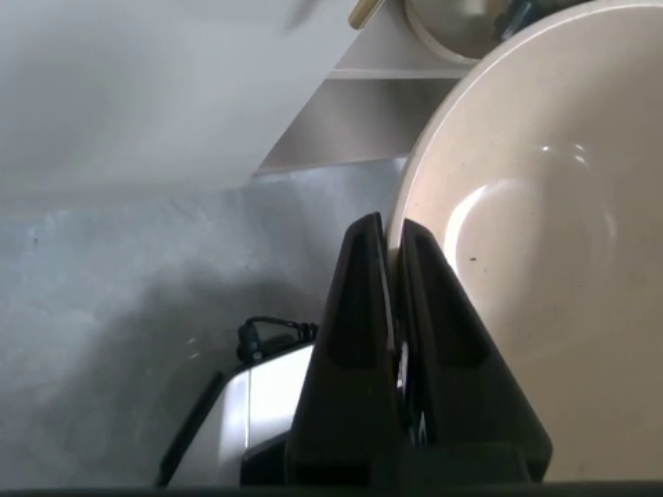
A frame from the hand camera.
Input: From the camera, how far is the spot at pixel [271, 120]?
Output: The spot at pixel [271, 120] sits about 46.6 centimetres away.
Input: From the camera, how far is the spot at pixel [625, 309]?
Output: The spot at pixel [625, 309] sits about 16.4 centimetres away.
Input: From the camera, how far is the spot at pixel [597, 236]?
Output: The spot at pixel [597, 236] sits about 16.9 centimetres away.
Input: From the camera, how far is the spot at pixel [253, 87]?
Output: The spot at pixel [253, 87] sits about 38.0 centimetres away.
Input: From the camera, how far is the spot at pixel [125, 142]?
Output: The spot at pixel [125, 142] sits about 42.3 centimetres away.
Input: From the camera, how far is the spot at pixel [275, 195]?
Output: The spot at pixel [275, 195] sits about 83.0 centimetres away.
